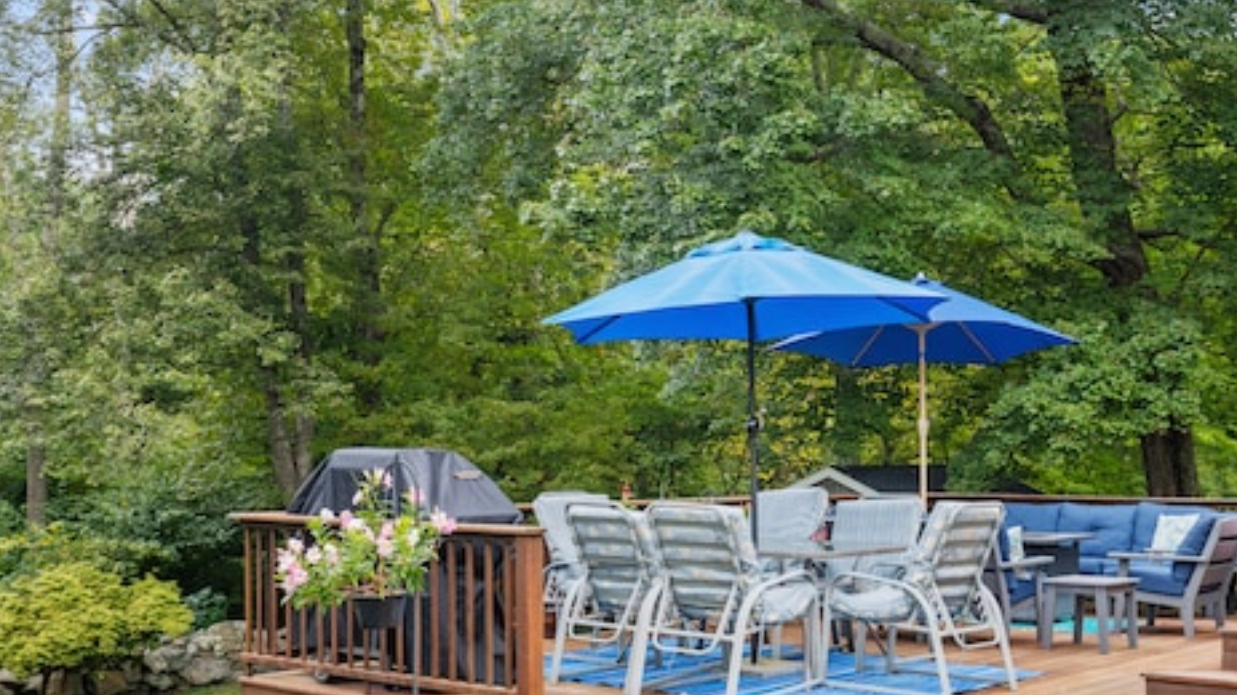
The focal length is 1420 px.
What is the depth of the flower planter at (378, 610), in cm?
518.0
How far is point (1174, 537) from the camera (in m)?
8.262
